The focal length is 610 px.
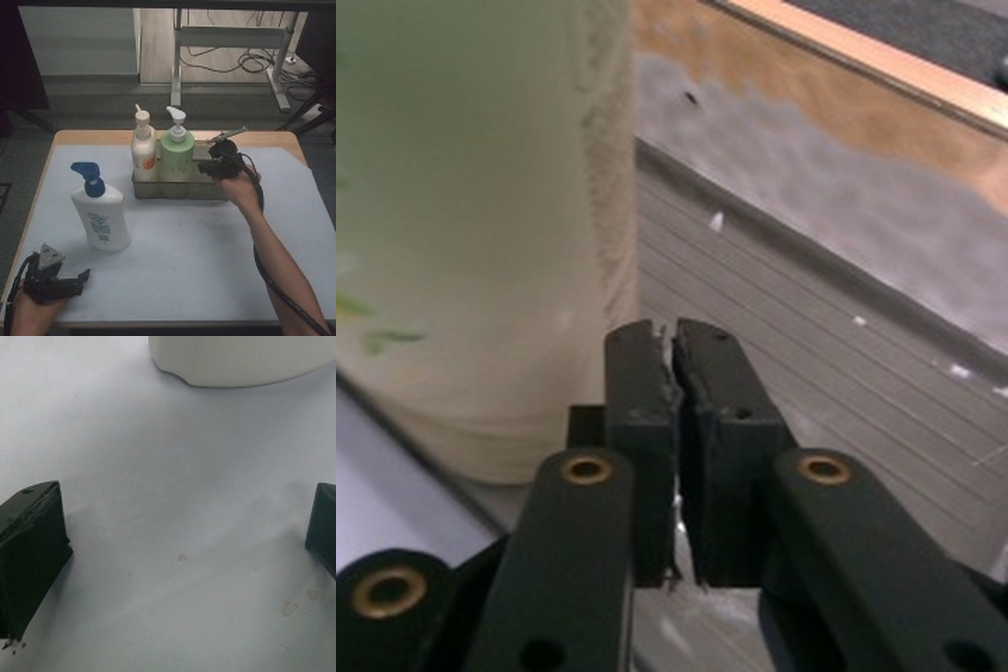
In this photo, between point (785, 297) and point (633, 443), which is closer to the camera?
point (633, 443)

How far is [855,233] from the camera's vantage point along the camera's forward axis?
0.719 feet

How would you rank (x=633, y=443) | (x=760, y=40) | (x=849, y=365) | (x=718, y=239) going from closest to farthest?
(x=633, y=443), (x=760, y=40), (x=849, y=365), (x=718, y=239)

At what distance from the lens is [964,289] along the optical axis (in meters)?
0.21

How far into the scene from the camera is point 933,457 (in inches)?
7.81

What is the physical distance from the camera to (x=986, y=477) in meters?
0.20

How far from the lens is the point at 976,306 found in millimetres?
209

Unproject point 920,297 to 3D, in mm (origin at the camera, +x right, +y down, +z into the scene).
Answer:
(85, -13, 221)

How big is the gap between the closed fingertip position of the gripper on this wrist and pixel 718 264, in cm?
12.2

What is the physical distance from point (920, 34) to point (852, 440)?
132.6 cm

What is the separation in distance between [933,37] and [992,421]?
1305mm

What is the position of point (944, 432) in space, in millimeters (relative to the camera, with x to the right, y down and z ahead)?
(86, 31, 202)

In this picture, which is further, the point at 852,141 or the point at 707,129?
the point at 707,129

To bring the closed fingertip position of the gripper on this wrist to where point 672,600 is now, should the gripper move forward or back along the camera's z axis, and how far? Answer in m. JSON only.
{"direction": "forward", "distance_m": 0.062}

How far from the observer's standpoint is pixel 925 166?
181mm

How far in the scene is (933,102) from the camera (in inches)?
6.56

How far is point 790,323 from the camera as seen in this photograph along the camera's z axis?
0.715 ft

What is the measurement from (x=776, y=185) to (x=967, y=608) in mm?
189

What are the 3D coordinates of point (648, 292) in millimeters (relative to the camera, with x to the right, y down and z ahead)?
(-9, -16, 221)

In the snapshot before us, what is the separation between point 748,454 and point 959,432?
0.15 m

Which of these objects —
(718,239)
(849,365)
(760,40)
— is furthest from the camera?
(718,239)

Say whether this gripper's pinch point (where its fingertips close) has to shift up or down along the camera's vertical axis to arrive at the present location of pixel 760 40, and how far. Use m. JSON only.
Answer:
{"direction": "up", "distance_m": 0.096}

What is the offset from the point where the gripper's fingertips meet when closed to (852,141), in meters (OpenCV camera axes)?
(0.057, -0.067, 0.078)

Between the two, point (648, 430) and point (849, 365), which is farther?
point (849, 365)

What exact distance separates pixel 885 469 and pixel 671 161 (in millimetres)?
141

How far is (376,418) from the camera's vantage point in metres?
0.20
